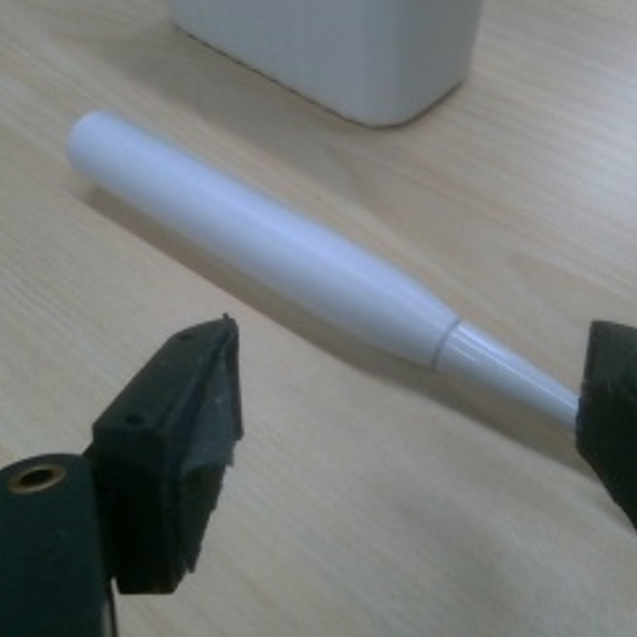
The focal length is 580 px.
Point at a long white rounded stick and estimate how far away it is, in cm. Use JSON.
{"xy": [269, 242], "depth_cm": 17.8}
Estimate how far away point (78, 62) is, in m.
0.264
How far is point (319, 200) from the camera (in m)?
0.214
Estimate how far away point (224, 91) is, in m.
0.250
